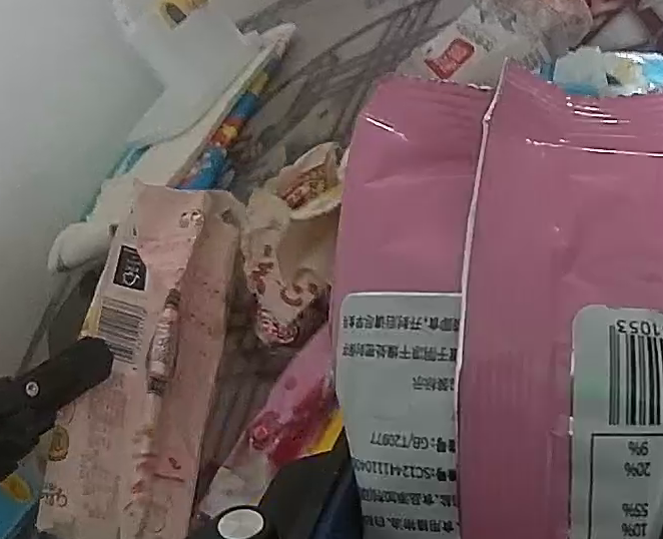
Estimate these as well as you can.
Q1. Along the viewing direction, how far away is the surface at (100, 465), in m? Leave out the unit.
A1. 0.221

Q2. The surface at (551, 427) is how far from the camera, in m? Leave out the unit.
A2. 0.082

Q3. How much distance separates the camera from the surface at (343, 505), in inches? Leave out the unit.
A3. 3.6

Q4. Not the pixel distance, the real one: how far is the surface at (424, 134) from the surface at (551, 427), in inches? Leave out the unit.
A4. 2.2

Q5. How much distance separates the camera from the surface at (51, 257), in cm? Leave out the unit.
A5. 58.2

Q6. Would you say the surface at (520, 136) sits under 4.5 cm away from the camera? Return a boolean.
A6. False

